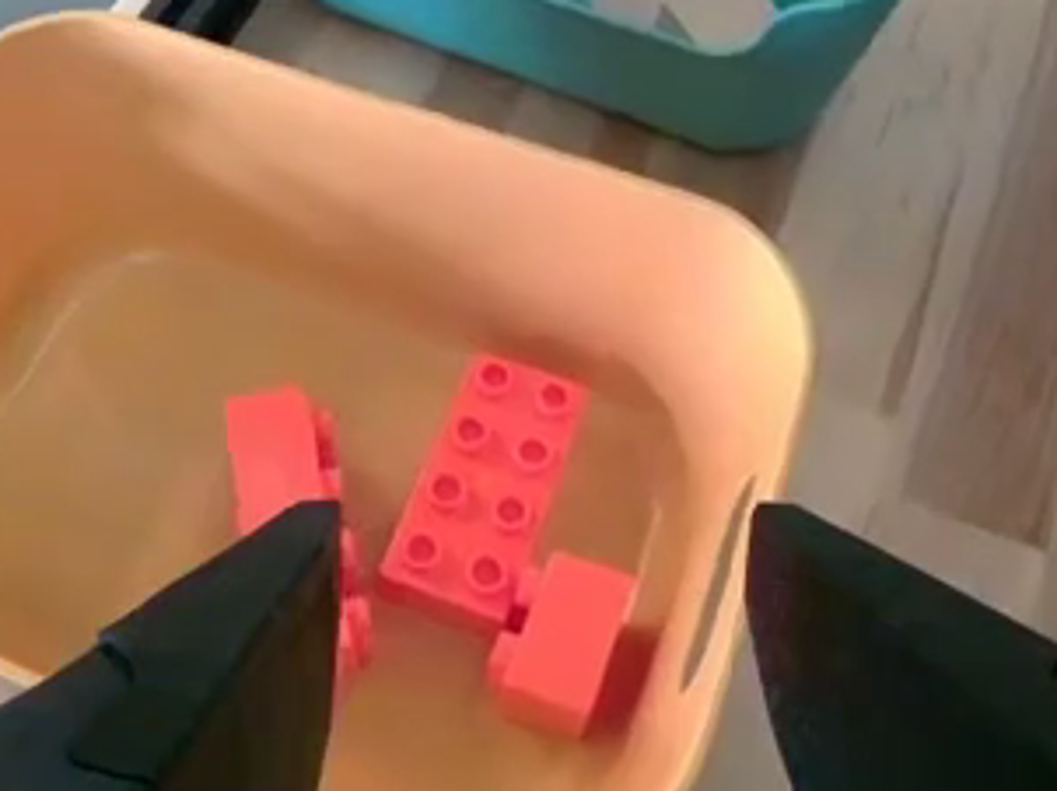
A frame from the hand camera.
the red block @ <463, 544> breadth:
3.0 cm.
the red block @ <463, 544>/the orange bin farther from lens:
The orange bin.
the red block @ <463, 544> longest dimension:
6.6 cm.
